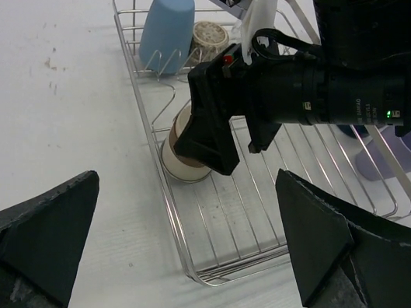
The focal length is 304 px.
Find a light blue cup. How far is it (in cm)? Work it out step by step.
Location: (167, 29)
Edges: (144, 25), (192, 36)
Span in pixels = √((192 − 144)² + (36 − 25)²) = 49 px
Real span ≈ 6.9 cm
Depth = focal length × real span / span in pixels = 304 × 6.9 / 49 = 42.8 cm
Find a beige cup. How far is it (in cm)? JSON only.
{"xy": [182, 167], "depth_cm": 36.6}
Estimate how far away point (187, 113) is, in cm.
34.5
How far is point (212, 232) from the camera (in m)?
0.40
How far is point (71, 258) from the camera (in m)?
0.12
